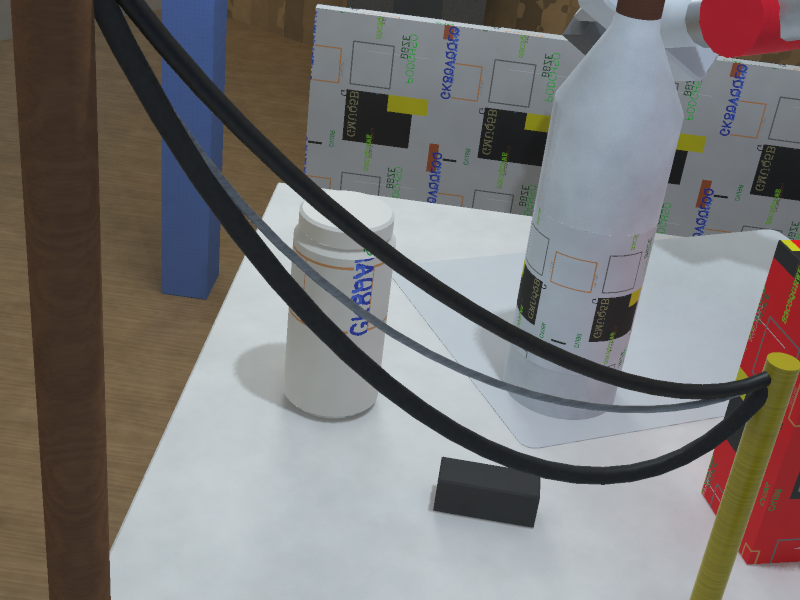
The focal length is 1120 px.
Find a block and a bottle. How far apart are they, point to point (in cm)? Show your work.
Block: at (487, 492), depth ≈ 71.7 cm
Bottle: at (597, 209), depth ≈ 75.3 cm
Offset across the image ≈ 20.0 cm
Depth offset = 75.3 - 71.7 = 3.6 cm
Total distance = √(offset across the image² + depth offset²) = √(20.0² + 3.6²) = 20.3 cm
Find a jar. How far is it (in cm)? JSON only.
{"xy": [359, 280], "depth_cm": 74.7}
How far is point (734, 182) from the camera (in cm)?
140.4
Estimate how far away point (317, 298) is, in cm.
75.5
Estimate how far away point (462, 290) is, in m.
0.994
